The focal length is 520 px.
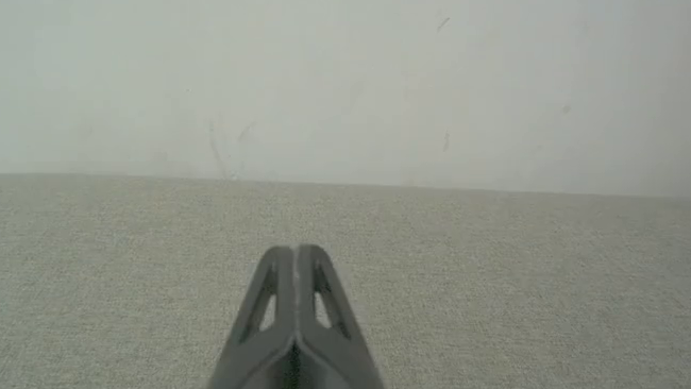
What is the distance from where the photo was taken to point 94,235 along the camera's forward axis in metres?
0.365

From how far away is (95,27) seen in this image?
1.704ft

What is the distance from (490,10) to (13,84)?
1.681 ft

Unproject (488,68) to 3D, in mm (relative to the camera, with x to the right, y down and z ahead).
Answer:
(152, -135, 569)

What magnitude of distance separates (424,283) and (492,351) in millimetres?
61

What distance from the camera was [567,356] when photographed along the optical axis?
28.0cm

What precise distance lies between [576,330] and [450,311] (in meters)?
0.069

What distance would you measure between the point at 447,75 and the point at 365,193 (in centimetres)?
20.6

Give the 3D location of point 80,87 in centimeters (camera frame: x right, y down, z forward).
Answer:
(-28.9, -11.6, 55.1)

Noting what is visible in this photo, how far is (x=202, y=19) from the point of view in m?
0.523

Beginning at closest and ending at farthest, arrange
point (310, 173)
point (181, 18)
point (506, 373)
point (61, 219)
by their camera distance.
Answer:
point (506, 373), point (61, 219), point (181, 18), point (310, 173)

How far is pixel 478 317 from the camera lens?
30.2 centimetres

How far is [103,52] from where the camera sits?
533 millimetres

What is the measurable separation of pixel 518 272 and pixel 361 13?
31.4 centimetres

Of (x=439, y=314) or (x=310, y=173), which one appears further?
(x=310, y=173)

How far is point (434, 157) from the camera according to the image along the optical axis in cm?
62.1

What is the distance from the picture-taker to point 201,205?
0.411 metres

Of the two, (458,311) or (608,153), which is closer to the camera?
(458,311)

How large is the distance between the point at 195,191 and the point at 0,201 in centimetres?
15.7

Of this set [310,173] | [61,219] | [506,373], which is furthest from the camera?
[310,173]

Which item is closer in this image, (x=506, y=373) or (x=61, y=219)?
(x=506, y=373)

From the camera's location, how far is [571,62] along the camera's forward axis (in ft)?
1.874

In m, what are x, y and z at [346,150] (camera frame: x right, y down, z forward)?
(0.000, -0.051, 0.609)
